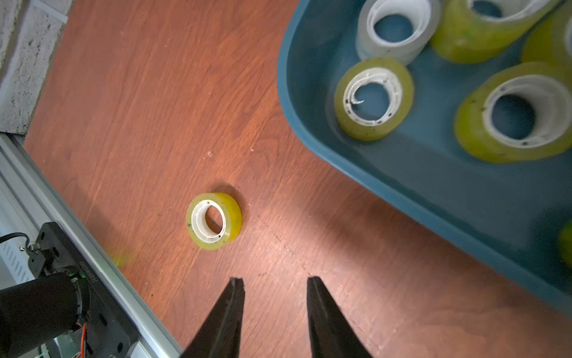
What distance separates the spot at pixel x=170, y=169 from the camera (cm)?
Looks like 21.1 cm.
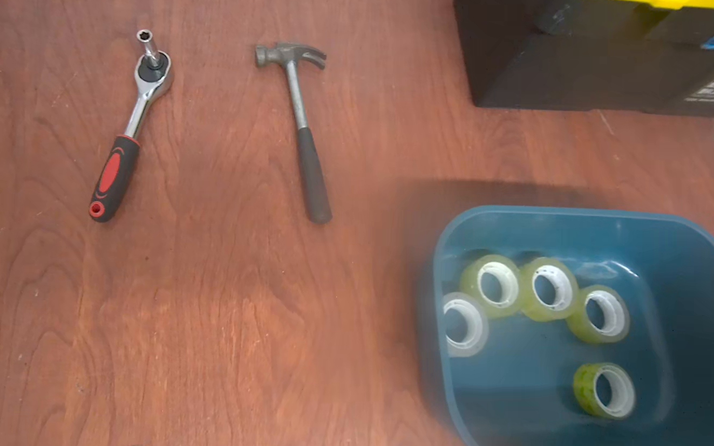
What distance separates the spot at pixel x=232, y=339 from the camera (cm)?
Looks like 26.5 cm.
